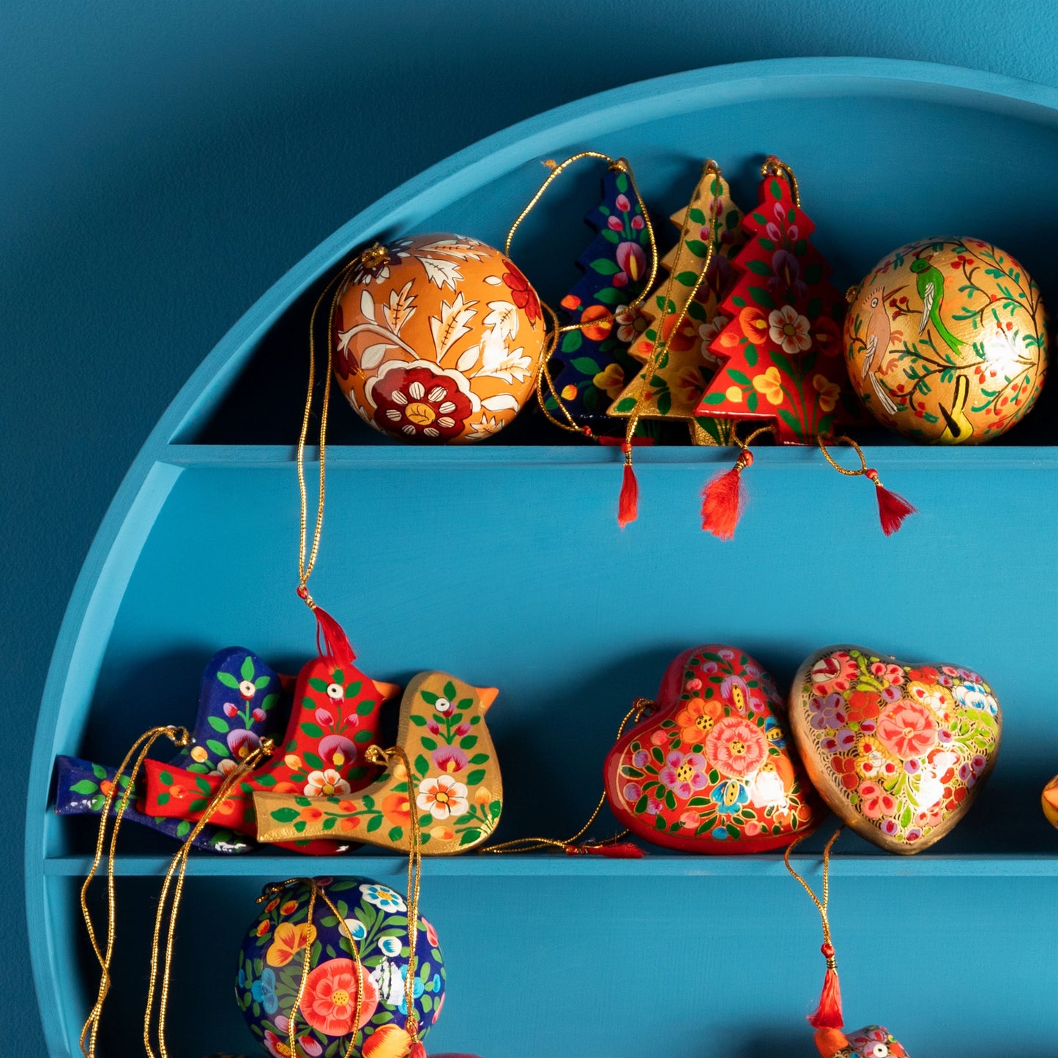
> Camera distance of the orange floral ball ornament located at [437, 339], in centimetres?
The orange floral ball ornament located at [437, 339] appears at a camera distance of 54.2 centimetres.
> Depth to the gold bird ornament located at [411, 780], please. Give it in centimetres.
The image puts the gold bird ornament located at [411, 780] at a depth of 56.3 centimetres.
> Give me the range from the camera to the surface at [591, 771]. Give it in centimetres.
The estimated depth of the surface at [591, 771] from the camera is 59.6 centimetres.
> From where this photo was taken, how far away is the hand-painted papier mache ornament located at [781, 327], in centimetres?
The camera sees the hand-painted papier mache ornament located at [781, 327] at a depth of 56.8 centimetres.
